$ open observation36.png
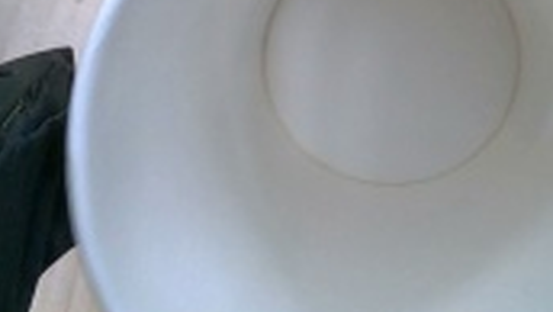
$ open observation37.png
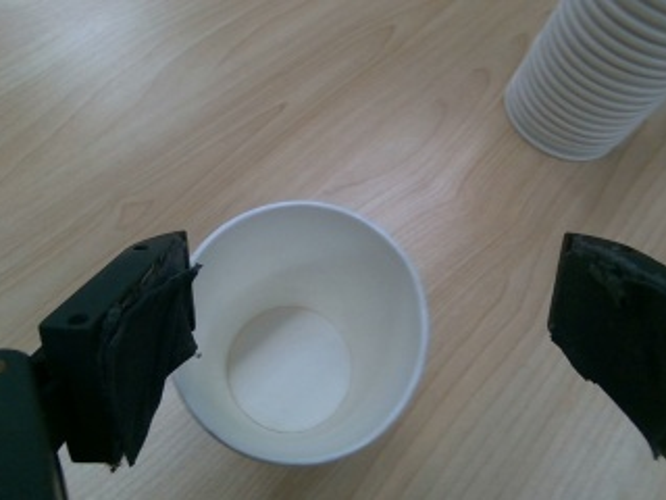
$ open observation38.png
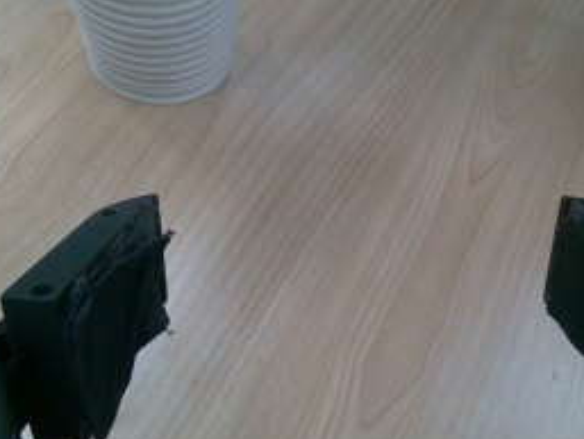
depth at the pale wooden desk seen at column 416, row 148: 245 mm.
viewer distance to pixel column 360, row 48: 271 mm.
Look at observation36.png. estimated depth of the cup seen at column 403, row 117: 117 mm.
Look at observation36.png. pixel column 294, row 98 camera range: 119 mm.
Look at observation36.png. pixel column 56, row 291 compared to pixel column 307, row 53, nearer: Pixel column 307, row 53.
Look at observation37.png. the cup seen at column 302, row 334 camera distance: 202 mm.
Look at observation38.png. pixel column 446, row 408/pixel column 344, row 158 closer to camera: Pixel column 446, row 408.
